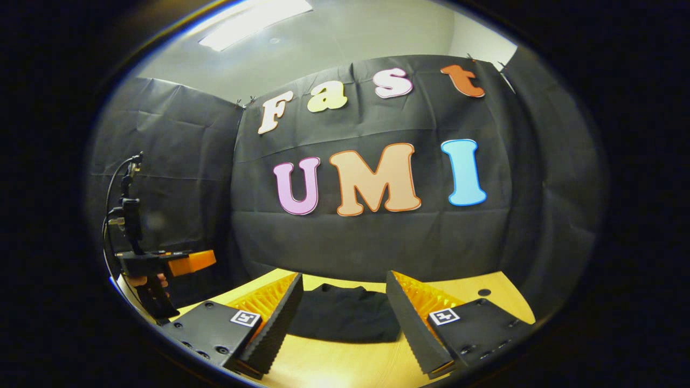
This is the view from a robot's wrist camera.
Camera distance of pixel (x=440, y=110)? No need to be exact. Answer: The picture puts pixel (x=440, y=110) at a depth of 55 cm.
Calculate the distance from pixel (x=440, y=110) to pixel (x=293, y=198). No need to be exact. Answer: The estimated distance from pixel (x=293, y=198) to pixel (x=440, y=110) is 82 cm.
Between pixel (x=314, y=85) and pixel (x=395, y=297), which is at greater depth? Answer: Of pixel (x=314, y=85) and pixel (x=395, y=297), the more remote from the camera is pixel (x=314, y=85).
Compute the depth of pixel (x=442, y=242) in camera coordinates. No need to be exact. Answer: The z-distance from the camera to pixel (x=442, y=242) is 59 cm.
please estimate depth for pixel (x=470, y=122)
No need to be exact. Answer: Pixel (x=470, y=122) appears at a camera distance of 51 cm.
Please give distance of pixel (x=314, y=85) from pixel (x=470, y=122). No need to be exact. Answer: A string stretched from pixel (x=314, y=85) to pixel (x=470, y=122) would measure 83 cm.
